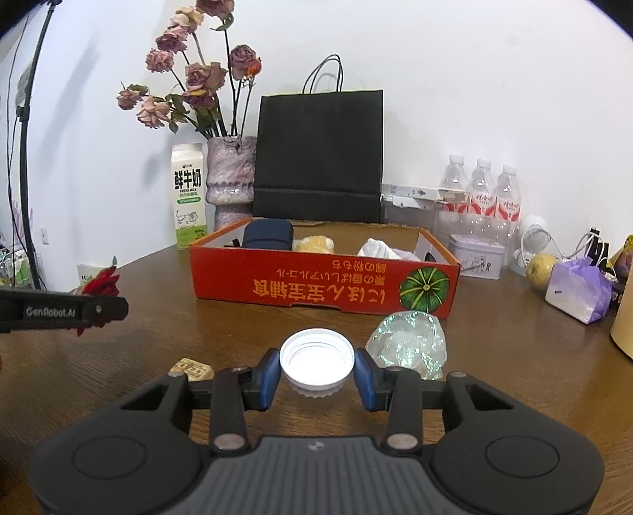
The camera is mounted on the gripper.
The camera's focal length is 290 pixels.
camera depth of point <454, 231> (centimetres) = 55.5
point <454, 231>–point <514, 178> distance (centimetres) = 19.1
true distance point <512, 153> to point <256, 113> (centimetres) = 60.6
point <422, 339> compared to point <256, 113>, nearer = point <422, 339>
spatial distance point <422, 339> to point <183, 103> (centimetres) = 70.2
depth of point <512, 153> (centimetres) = 49.9
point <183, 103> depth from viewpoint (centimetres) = 54.4
